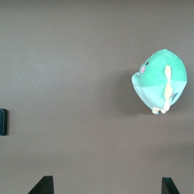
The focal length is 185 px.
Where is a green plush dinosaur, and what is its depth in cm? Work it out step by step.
Pixel: (160, 84)
Edge pixels: (144, 63), (178, 98)
Span in pixels = √((178 − 144)² + (98 − 63)²) = 49 px
True span ≈ 10.7 cm
Depth = focal length × true span / span in pixels = 185 × 10.7 / 49 = 40.4 cm
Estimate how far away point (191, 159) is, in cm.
58.3
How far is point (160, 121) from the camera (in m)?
0.569
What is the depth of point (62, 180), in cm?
60.4
